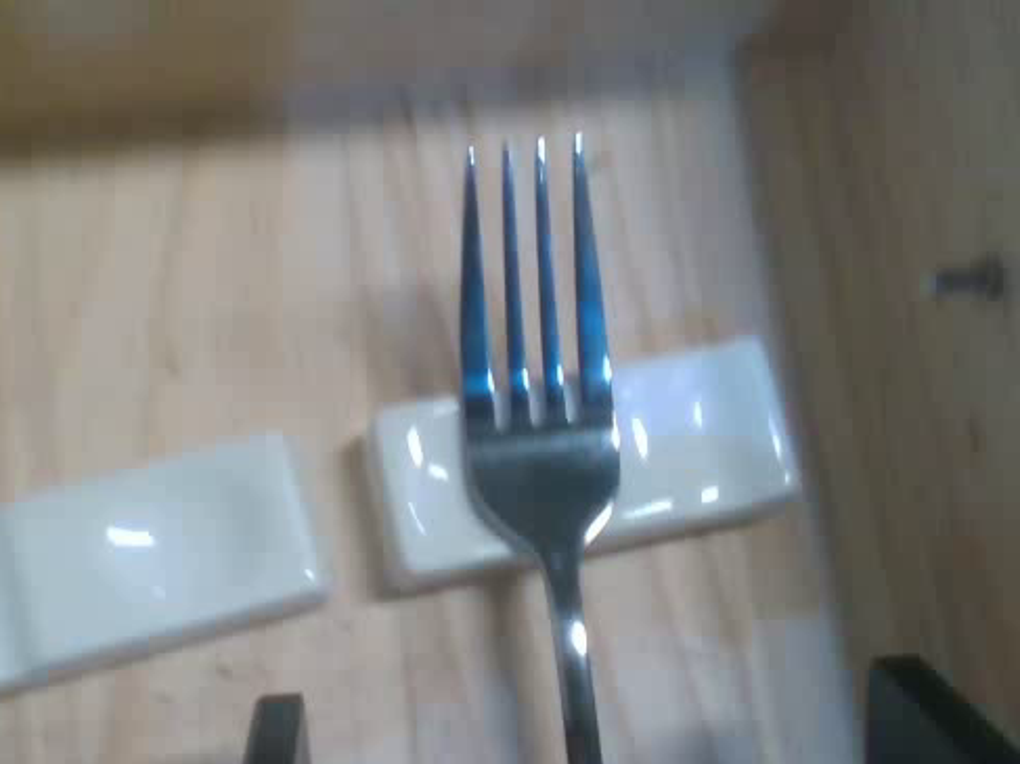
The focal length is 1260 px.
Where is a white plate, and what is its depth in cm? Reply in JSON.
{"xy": [63, 580], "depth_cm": 22.0}
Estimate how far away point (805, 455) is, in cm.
24.3
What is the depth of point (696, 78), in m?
0.261
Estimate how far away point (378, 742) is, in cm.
23.1
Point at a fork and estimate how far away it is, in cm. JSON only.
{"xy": [543, 472], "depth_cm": 22.2}
